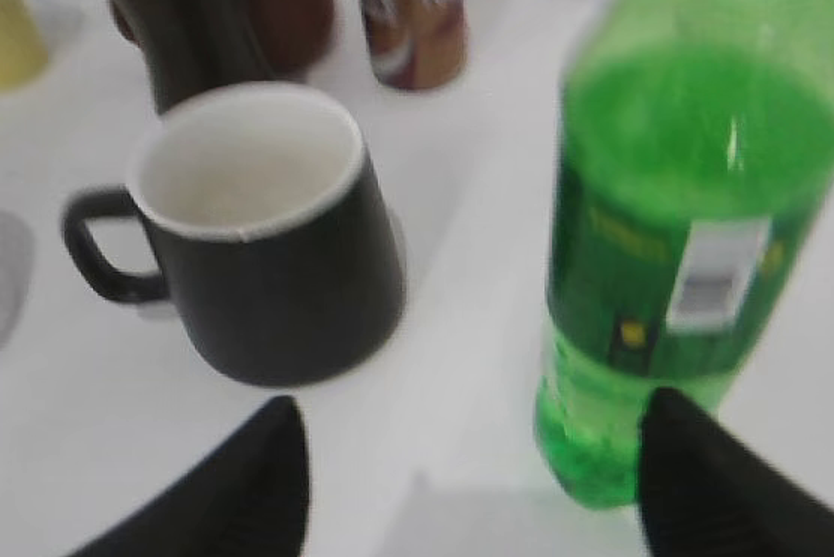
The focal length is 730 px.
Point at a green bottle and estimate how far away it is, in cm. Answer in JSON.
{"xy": [714, 98], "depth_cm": 13.4}
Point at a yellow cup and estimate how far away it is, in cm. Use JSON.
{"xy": [21, 45], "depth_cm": 36.7}
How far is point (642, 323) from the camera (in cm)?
16.1
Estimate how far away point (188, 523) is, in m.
0.085
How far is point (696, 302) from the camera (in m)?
0.153
